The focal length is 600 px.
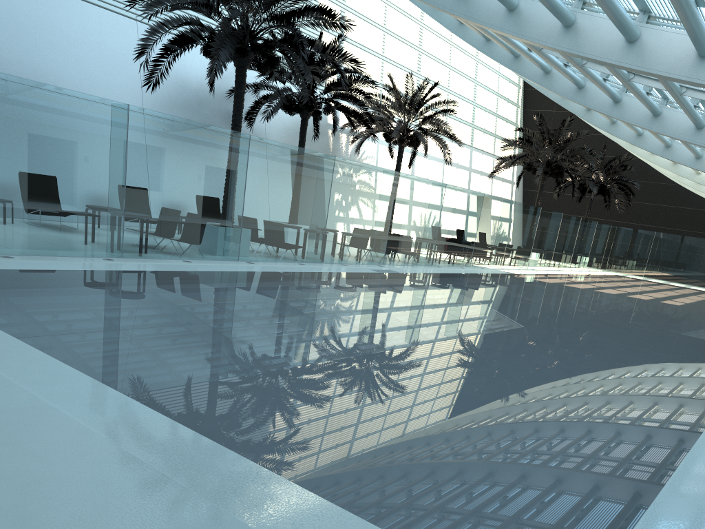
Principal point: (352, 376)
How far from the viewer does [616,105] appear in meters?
13.8

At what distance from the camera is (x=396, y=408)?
17.0 ft

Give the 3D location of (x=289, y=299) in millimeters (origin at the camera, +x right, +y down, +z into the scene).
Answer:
(-1023, -1250, 9750)

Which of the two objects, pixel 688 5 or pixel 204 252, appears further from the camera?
pixel 204 252

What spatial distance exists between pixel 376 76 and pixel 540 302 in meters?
16.6

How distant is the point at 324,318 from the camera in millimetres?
8615

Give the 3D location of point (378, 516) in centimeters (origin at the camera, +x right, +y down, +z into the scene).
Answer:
(14, 77, 330)

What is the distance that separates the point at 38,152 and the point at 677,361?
1060 cm

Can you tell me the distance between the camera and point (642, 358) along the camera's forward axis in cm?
934

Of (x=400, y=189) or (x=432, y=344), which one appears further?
(x=400, y=189)

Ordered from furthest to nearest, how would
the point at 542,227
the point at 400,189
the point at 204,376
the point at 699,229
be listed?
the point at 699,229 > the point at 542,227 > the point at 400,189 > the point at 204,376

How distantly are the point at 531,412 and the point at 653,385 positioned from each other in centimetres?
288

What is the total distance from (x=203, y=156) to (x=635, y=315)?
1107 centimetres

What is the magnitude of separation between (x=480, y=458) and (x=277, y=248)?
10774 mm

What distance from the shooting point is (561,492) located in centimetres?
398

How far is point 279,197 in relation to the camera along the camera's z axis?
1373cm

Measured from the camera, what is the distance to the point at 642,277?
114 feet

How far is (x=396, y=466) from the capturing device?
3.99m

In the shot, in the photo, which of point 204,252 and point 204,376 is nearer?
point 204,376

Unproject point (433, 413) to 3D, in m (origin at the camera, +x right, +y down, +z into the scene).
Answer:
(0.70, 0.32, 5.19)

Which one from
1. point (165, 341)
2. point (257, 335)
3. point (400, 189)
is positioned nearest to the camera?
point (165, 341)

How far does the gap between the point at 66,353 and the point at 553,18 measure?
8.08 metres

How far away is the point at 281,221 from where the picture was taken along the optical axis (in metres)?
14.0
